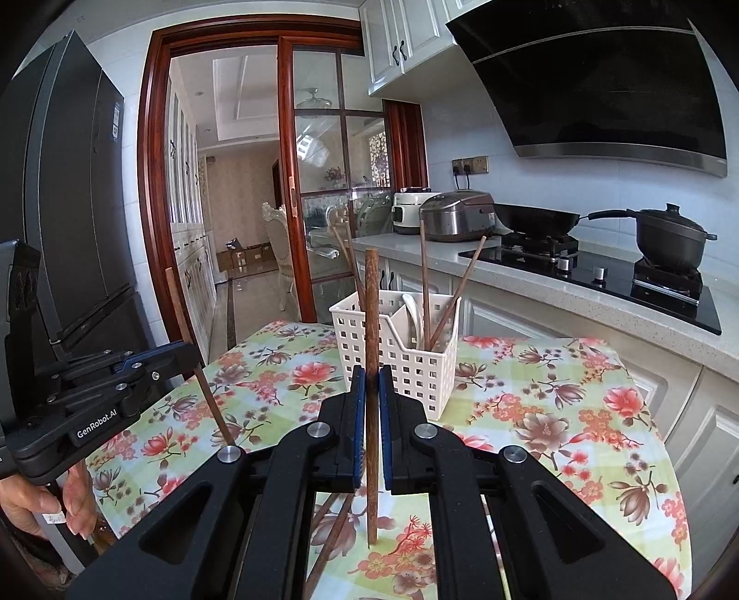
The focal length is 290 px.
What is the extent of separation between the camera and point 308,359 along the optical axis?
1.738ft

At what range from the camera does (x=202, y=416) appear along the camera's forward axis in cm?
37.5

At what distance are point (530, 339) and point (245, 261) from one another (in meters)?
5.70

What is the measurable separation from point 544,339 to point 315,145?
149.2cm

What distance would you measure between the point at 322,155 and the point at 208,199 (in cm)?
438.8

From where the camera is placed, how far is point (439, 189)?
1.57 metres

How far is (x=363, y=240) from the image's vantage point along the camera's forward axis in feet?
4.76

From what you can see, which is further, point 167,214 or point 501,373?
point 167,214

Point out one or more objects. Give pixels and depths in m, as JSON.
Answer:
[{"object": "flowered counter", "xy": [554, 415], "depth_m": 0.312}, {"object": "basket", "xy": [415, 364], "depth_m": 0.326}]

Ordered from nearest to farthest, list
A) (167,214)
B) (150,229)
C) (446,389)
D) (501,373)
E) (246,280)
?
(446,389), (501,373), (150,229), (167,214), (246,280)

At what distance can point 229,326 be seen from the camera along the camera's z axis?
2.62 metres

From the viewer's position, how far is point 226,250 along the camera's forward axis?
5.20 meters

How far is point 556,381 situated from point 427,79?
4.652 ft

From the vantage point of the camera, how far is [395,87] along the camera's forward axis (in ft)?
3.92

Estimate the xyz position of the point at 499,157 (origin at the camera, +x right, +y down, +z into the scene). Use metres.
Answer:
(0.608, -0.705, 1.135)

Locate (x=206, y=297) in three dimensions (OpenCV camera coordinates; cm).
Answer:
(-168.5, -8.3, 256.9)

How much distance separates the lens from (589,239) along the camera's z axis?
0.85 metres

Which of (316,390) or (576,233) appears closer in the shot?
(316,390)
